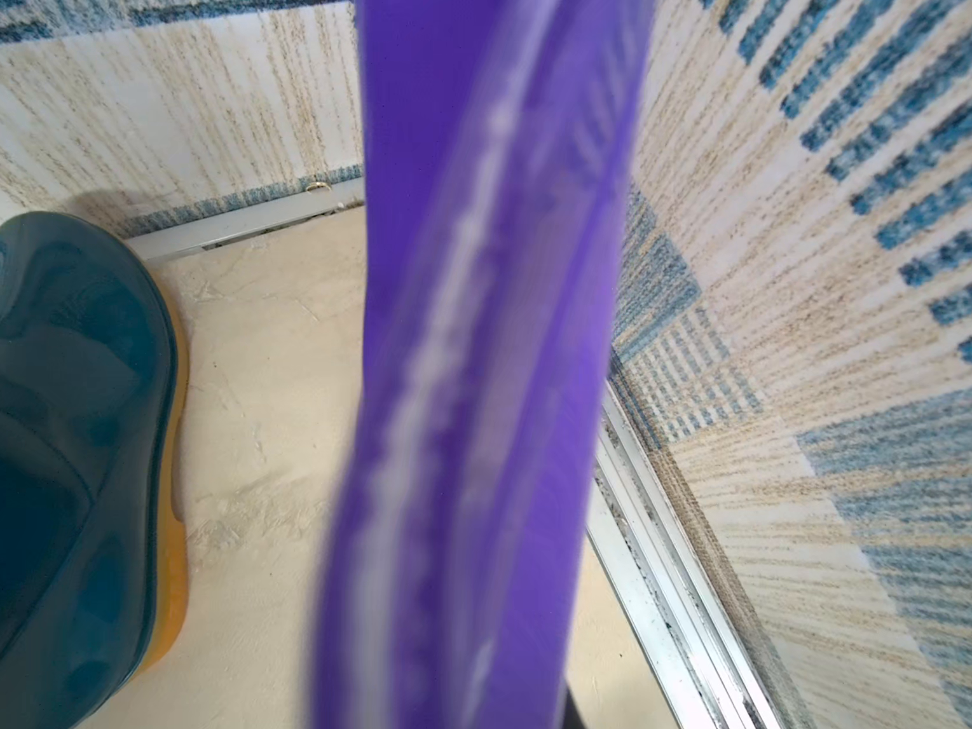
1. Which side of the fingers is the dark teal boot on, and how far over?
Left by 17.8 cm.
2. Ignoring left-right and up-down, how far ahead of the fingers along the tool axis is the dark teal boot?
~5.4 cm.
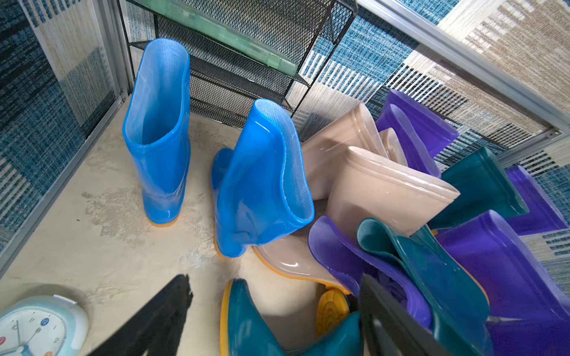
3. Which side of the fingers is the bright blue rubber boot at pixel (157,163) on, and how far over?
Left by 11.6 cm.
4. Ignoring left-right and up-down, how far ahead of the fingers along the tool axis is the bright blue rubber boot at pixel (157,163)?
~11.6 cm.
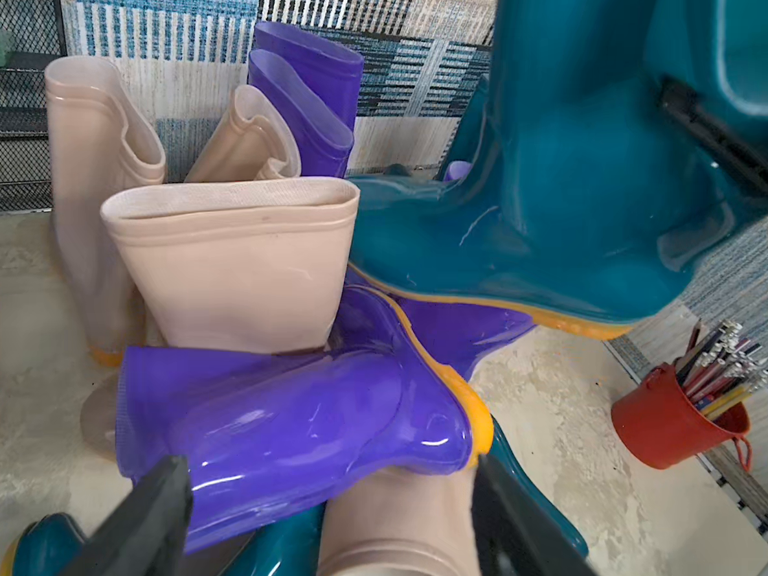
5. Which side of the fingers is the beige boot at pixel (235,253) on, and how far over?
Left by 6.9 cm.
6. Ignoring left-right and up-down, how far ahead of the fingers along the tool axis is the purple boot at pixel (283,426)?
~11.4 cm.
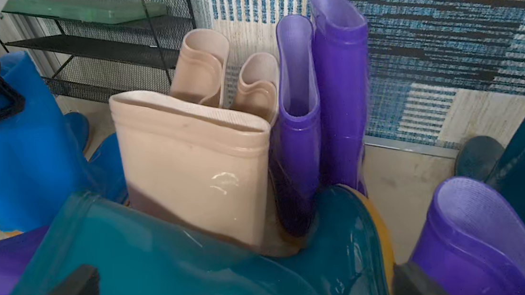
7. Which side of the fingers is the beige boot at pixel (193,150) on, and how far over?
Left by 4.6 cm.
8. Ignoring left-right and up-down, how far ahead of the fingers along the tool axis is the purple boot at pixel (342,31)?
~22.5 cm.
